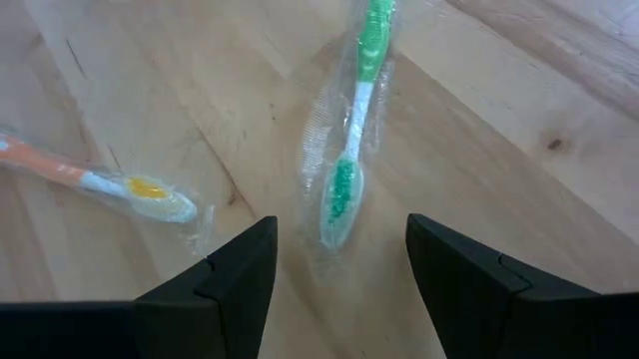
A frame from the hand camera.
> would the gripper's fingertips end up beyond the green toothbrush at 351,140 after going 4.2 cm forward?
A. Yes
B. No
A
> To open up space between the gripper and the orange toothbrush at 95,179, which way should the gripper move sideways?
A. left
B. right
B
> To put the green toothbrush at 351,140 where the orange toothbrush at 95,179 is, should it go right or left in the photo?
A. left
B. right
A
